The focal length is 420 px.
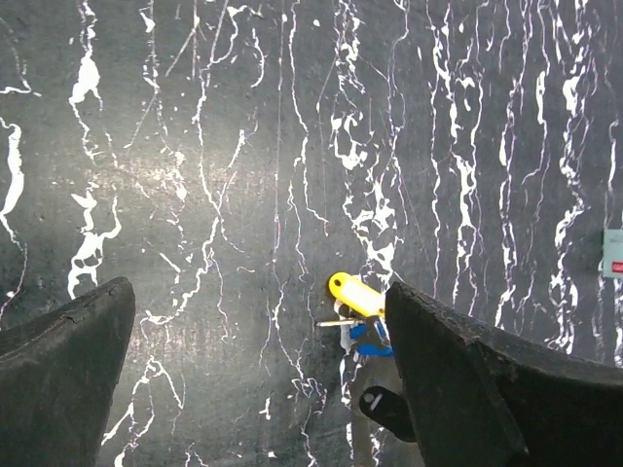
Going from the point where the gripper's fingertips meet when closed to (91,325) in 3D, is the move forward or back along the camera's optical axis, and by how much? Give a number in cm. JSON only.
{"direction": "back", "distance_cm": 4.3}

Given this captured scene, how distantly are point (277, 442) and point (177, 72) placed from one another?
0.264 metres

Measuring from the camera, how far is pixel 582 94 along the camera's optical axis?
0.495m

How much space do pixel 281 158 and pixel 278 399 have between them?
17.4 centimetres

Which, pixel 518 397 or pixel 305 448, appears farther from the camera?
pixel 305 448

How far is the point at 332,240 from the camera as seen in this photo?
0.323m

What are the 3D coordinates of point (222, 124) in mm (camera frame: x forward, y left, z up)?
(274, 59, 72)

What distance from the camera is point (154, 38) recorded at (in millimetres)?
249

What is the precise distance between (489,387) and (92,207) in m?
0.224

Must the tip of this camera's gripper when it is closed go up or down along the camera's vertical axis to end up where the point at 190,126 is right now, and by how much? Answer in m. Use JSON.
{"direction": "up", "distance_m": 0.087}

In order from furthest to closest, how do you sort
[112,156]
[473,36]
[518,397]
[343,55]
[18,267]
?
[473,36], [343,55], [112,156], [18,267], [518,397]

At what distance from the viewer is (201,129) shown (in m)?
0.266

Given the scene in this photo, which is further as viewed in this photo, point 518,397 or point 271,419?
point 271,419

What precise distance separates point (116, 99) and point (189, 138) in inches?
1.91

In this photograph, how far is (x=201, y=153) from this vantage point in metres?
0.267

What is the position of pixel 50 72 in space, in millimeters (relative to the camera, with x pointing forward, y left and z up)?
(219, 145, 90)

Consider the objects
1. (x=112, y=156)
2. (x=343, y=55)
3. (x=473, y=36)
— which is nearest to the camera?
(x=112, y=156)

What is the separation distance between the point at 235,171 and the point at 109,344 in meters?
0.178

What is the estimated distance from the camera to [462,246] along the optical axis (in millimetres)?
399

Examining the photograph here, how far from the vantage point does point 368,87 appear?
0.338 metres

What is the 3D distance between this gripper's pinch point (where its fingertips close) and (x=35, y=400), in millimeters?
80

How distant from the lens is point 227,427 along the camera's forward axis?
0.281 metres

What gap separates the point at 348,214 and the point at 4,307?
0.773 feet

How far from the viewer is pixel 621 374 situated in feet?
0.237

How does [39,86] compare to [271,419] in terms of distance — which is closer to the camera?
[39,86]

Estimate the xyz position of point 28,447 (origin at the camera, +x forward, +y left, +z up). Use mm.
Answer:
(76, 56, -42)

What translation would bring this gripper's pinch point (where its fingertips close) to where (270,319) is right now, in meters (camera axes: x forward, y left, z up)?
(0.149, 0.011, -0.042)
